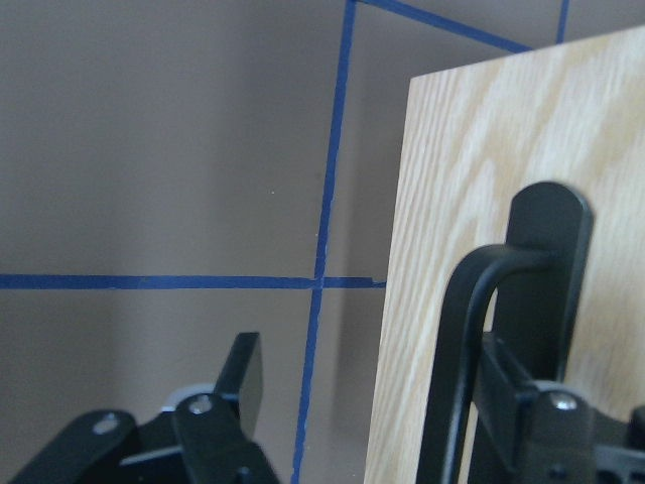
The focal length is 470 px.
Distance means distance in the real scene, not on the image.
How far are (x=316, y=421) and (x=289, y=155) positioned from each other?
0.235 metres

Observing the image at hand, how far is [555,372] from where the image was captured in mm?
141

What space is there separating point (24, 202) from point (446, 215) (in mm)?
255

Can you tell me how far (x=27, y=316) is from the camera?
0.995 ft

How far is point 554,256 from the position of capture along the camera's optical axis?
144mm

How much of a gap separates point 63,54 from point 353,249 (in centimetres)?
25.2

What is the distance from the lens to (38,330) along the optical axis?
1.008ft

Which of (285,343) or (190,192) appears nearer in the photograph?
(190,192)

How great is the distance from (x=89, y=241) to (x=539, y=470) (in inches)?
12.12

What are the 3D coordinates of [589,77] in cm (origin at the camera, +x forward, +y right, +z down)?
(17.2, 9.5, -6.0)

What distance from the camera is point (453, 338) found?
0.131 meters

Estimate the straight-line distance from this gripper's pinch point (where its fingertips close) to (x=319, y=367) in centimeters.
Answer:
26.6

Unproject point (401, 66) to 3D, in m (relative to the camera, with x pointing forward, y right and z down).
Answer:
(0.405, 0.061, -0.150)

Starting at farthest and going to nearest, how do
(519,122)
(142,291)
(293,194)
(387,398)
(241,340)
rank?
(293,194) → (142,291) → (387,398) → (519,122) → (241,340)

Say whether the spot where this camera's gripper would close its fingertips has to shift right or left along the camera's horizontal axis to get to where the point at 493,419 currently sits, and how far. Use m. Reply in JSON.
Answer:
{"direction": "right", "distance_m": 0.031}

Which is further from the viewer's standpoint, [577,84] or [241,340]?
[577,84]

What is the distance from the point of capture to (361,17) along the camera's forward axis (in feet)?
1.246

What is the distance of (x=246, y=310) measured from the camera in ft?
1.223

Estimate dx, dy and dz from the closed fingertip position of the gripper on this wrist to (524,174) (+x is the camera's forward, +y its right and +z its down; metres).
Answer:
(0.012, 0.059, -0.062)

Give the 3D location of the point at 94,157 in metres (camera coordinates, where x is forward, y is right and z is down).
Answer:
(0.307, -0.154, -0.054)

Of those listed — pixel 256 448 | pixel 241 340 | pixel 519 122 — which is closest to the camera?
pixel 256 448

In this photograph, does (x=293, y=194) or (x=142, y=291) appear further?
(x=293, y=194)

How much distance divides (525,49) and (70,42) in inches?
15.90

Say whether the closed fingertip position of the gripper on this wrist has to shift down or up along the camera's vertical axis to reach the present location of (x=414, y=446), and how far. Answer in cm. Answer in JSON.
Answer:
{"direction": "down", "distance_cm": 6.4}

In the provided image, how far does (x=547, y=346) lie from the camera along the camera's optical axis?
0.144 meters

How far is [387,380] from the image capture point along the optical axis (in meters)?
0.261
